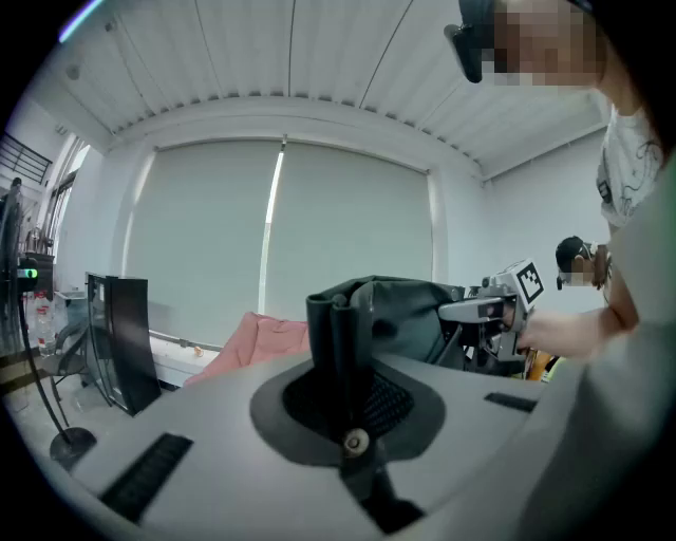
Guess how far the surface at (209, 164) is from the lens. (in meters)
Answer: 1.203 m
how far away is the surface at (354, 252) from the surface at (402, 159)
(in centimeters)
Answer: 132.8 cm
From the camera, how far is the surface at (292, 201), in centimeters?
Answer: 138.8 cm
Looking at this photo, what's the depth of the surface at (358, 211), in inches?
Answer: 60.2 in
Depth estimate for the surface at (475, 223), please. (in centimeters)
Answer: 165.2 cm
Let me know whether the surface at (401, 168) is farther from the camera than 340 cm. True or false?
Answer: False
